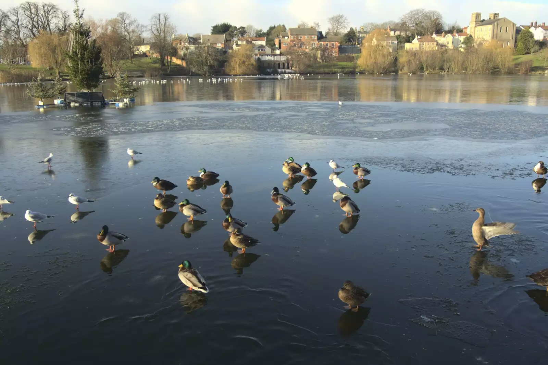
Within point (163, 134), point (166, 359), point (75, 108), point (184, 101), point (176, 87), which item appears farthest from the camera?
point (176, 87)

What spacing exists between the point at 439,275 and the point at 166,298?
464 centimetres

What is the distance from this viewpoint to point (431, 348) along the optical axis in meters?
5.34

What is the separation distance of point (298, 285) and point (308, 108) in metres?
25.5

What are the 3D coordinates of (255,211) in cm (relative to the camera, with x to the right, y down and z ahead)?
(-45, 71, 998)

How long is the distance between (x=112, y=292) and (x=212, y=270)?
5.51 feet

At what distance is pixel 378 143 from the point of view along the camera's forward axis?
1777 centimetres

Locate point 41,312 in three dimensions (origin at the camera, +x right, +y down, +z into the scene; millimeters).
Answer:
(-3493, 1948, 6066)

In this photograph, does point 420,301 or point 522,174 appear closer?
point 420,301

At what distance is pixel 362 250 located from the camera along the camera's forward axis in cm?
800

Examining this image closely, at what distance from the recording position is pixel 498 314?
5.98 metres

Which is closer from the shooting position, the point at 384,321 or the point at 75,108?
the point at 384,321

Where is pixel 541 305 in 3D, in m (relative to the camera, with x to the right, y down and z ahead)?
(4.17, 1.91, 6.29)

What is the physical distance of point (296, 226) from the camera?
29.9 feet

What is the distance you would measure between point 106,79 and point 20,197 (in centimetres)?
7132

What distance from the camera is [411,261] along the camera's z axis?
750cm

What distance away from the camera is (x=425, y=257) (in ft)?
25.1

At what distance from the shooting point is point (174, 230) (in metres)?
9.02

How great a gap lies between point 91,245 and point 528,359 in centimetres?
760

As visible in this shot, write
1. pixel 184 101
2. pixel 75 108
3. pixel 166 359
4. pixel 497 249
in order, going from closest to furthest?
pixel 166 359 < pixel 497 249 < pixel 75 108 < pixel 184 101

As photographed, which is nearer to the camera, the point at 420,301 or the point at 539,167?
the point at 420,301

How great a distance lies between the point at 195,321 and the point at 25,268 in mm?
3615

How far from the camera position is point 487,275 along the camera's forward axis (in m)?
7.08
